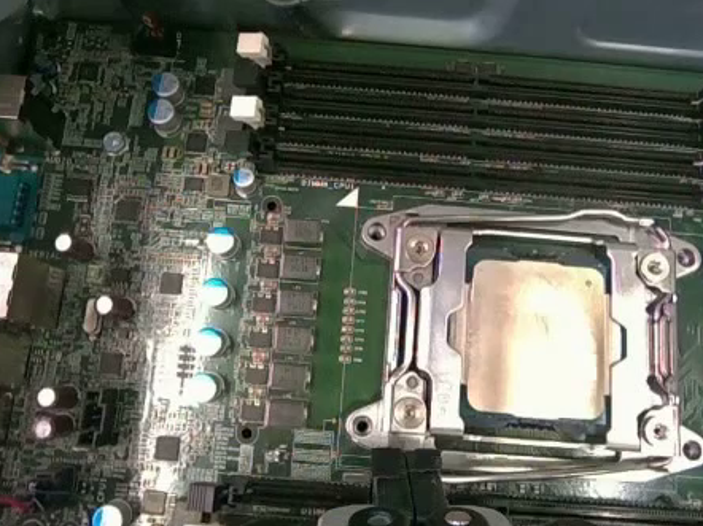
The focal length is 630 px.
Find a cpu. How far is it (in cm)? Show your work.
Position in the image: (535, 340)
Opposite edges: (533, 417), (538, 261)
Size in the image = sqrt((538 - 533)^2 + (417 - 261)^2) = 156 px
True size ≈ 4.3 cm
Distance = focal length * true size / size in the image = 630 * 4.3 / 156 = 17.4 cm
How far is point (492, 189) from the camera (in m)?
0.191
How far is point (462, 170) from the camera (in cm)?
19.2
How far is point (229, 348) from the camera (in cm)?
18.0
